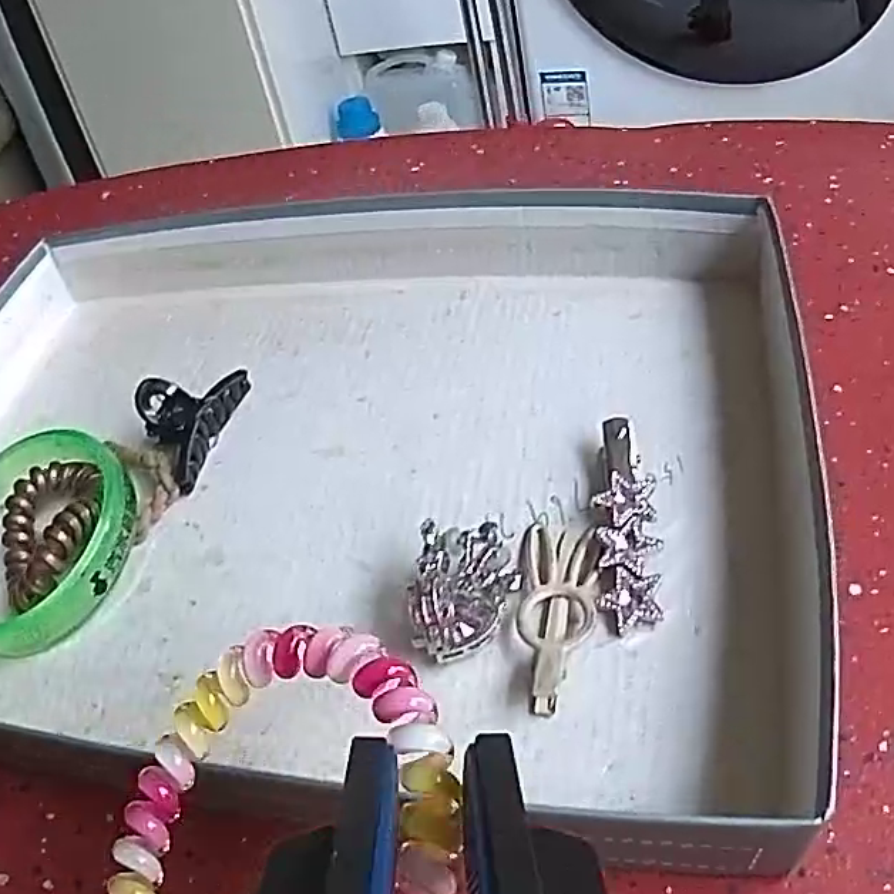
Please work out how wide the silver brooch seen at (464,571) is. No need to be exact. roughly 26 mm
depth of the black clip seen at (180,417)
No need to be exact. Close to 262 mm.
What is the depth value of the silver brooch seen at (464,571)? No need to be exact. 217 mm.
